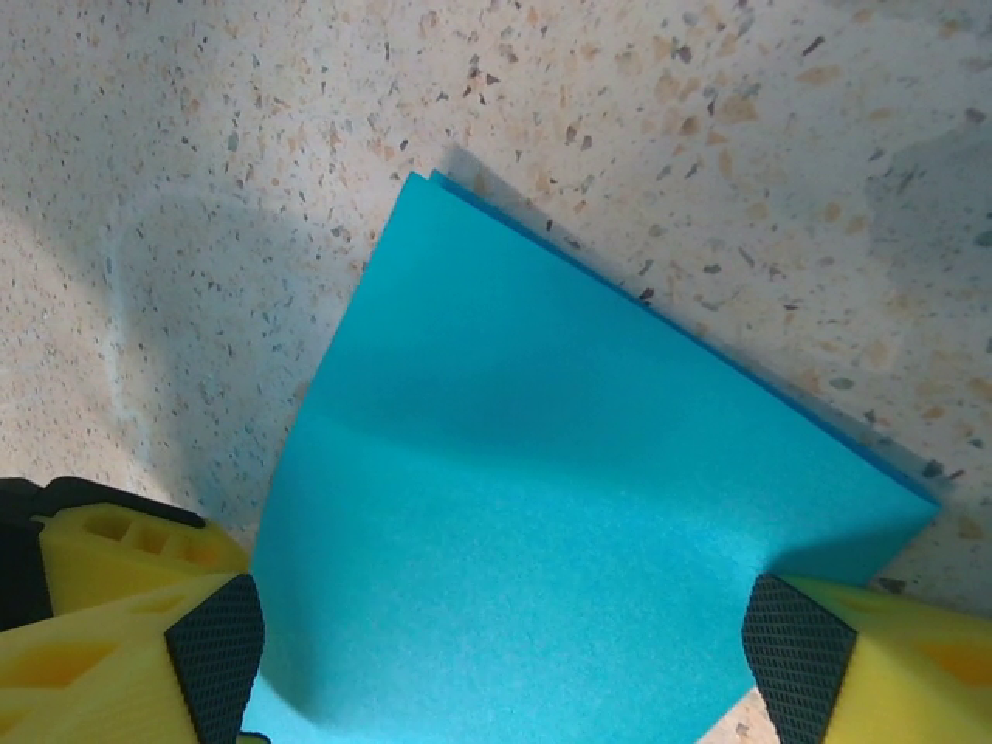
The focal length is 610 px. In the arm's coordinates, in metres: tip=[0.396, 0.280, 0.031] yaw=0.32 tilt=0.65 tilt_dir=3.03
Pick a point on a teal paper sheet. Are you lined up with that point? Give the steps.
Teal paper sheet: pixel (535, 496)
Where the gripper would land if lowered vertically: (562, 558)
Gap right in the image ≈ -0.005 m
Gap up in the image ≈ 0.010 m
Image right, in the arm's axes = (cos(yaw), sin(yaw)) = (cos(0.32), sin(0.32)) = (0.949, 0.315)
Image up, in the arm's axes = (-sin(yaw), cos(yaw)) = (-0.315, 0.949)
Move = gap right × image right + gap up × image up = -0.005 × (0.949, 0.315) + 0.010 × (-0.315, 0.949) = (-0.008, 0.008) m
Goal = tip + move = (0.396, 0.280) + (-0.008, 0.008) = (0.388, 0.288) m
Distance to move = √((-0.008)² + 0.008²) = 0.011 m
Lined up (within 0.02 m)? 0.011 < 0.02, so yes
